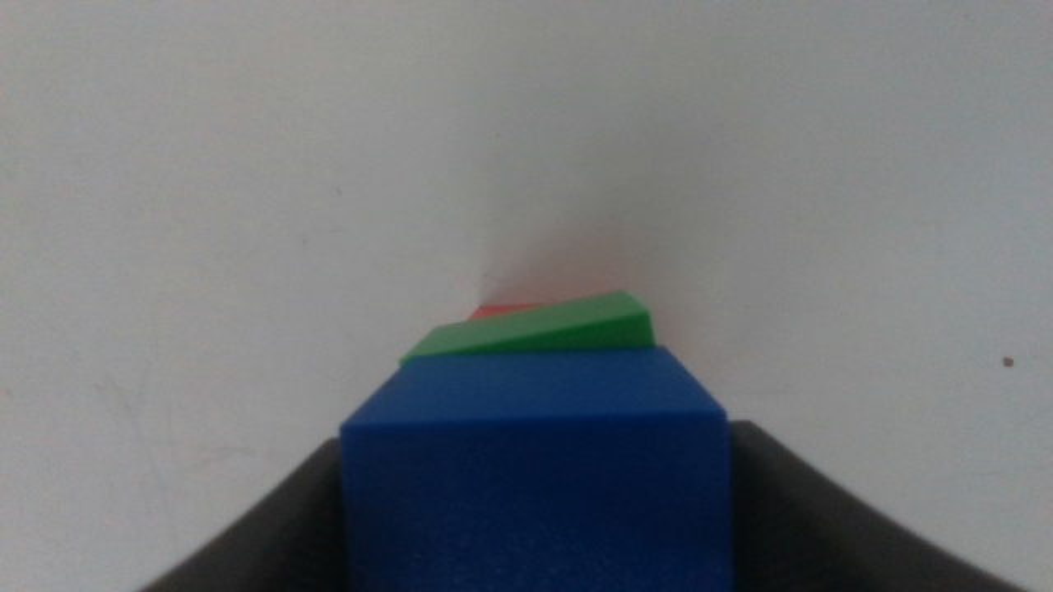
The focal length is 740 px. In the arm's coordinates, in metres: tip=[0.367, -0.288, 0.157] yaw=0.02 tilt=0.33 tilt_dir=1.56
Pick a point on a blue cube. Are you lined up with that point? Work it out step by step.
Blue cube: at (535, 467)
Going straight down, the gripper lands at: (557, 478)
Offset right in the picture ≈ -0.003 m
Offset up in the picture ≈ 0.008 m
Picture right, in the arm's axes = (cos(yaw), sin(yaw)) = (cos(0.02), sin(0.02)) = (1.000, 0.020)
Picture up, in the arm's axes = (-sin(yaw), cos(yaw)) = (-0.020, 1.000)
Move = offset right × picture right + offset up × picture up = -0.003 × (1.000, 0.020) + 0.008 × (-0.020, 1.000) = (-0.003, 0.008) m
Goal = tip + move = (0.367, -0.288) + (-0.003, 0.008) = (0.364, -0.280) m
Distance to move = √((-0.003)² + 0.008²) = 0.009 m
Lined up (within 0.02 m)? 0.009 < 0.02, so yes
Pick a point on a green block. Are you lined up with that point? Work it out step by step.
Green block: at (601, 321)
Going straight down, the gripper lands at: (557, 478)
Offset right in the picture ≈ 0.014 m
Offset up in the picture ≈ 0.020 m
Picture right, in the arm's axes = (cos(yaw), sin(yaw)) = (cos(0.02), sin(0.02)) = (1.000, 0.020)
Picture up, in the arm's axes = (-sin(yaw), cos(yaw)) = (-0.020, 1.000)
Move = offset right × picture right + offset up × picture up = 0.014 × (1.000, 0.020) + 0.020 × (-0.020, 1.000) = (0.014, 0.020) m
Goal = tip + move = (0.367, -0.288) + (0.014, 0.020) = (0.381, -0.268) m
Distance to move = √(0.014² + 0.020²) = 0.024 m
Lined up (within 0.02 m)? 0.024 ≥ 0.02, so no
